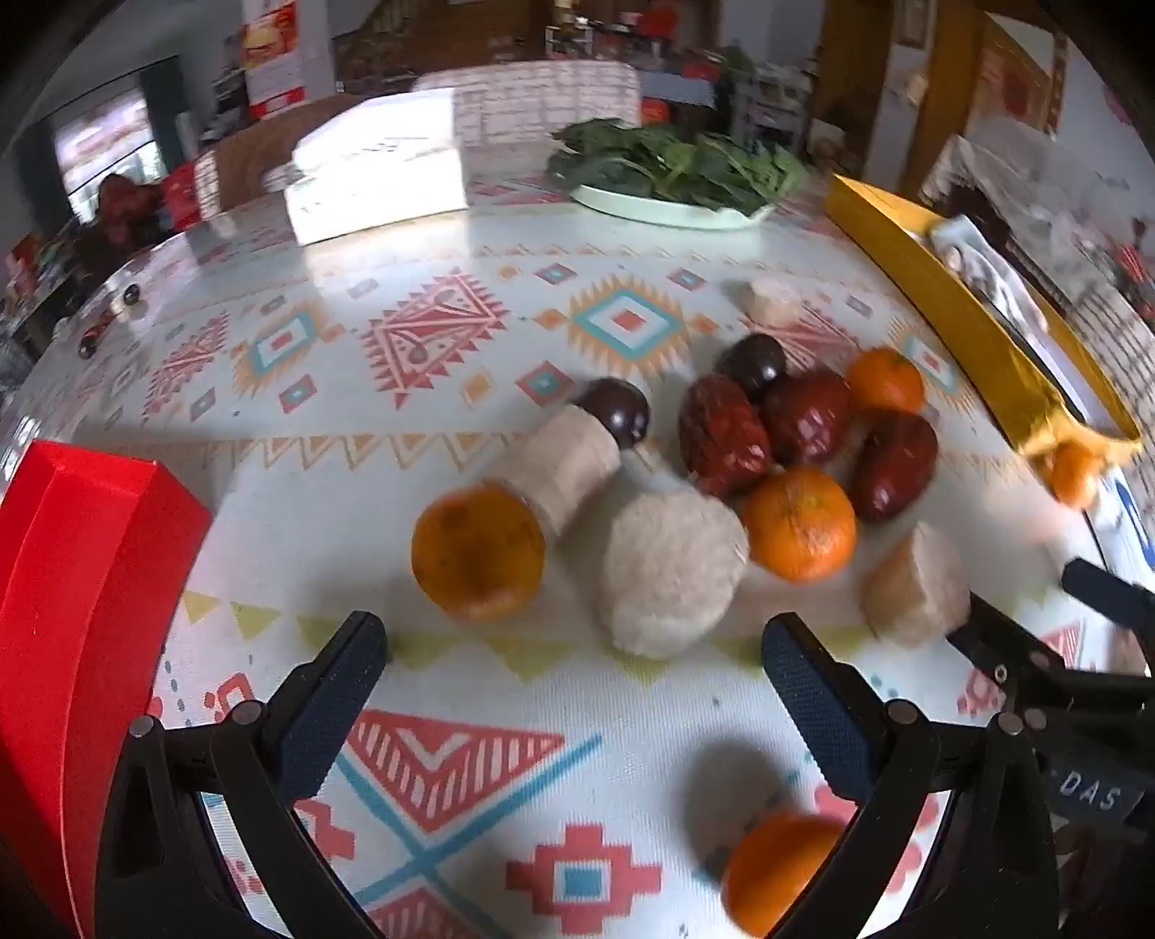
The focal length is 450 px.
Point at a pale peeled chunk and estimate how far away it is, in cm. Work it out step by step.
Position in the image: (672, 570)
Opposite edges: (604, 557), (734, 591)
Span in the image = √((734 - 604)² + (591 - 557)²) = 134 px
Real span ≈ 2.9 cm
Distance = focal length · real span / span in the image = 450 · 2.9 / 134 = 9.7 cm
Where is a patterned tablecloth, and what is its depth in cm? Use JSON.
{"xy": [447, 332], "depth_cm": 18.7}
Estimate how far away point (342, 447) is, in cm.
15.0
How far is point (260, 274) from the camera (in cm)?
25.0
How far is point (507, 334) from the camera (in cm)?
18.6
